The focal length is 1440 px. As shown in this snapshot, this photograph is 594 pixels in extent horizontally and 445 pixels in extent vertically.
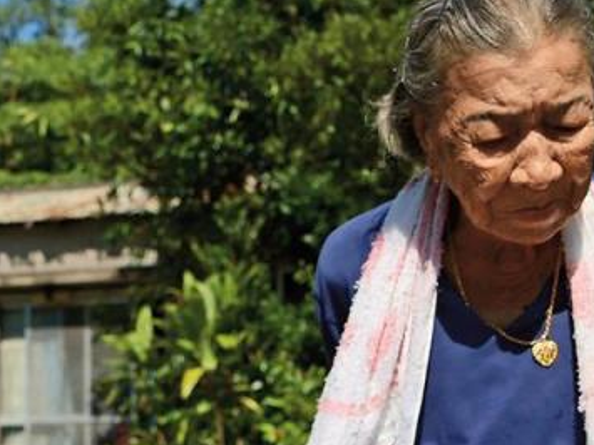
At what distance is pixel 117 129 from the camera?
9.23 m

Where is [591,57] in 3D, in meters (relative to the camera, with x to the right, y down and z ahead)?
(0.42, -0.24, 2.12)

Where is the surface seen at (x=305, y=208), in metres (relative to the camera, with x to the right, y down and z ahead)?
(0.05, -0.08, 8.30)

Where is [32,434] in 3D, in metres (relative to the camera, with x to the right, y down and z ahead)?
(-2.43, 1.95, 13.11)

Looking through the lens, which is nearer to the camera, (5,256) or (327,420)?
(327,420)

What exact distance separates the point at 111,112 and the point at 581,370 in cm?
723

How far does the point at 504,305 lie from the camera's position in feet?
7.38

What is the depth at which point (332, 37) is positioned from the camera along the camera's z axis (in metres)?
8.14

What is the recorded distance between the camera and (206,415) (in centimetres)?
834

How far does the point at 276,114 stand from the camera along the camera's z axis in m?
8.68

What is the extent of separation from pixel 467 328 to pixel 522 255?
0.14 metres

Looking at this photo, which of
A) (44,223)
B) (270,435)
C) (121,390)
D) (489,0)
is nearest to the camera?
(489,0)

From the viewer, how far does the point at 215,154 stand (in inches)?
347

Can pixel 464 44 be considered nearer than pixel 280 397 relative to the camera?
Yes

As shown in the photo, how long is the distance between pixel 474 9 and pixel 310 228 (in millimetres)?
6344

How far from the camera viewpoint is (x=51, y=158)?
24.0 metres

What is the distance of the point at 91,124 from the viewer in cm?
938

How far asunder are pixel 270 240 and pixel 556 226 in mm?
6770

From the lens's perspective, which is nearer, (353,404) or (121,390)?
(353,404)

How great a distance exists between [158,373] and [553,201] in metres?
6.61

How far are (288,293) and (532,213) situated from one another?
22.6 feet

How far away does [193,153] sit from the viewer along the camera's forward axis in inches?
346

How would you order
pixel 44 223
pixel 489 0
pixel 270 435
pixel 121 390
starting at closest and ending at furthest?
pixel 489 0, pixel 270 435, pixel 121 390, pixel 44 223
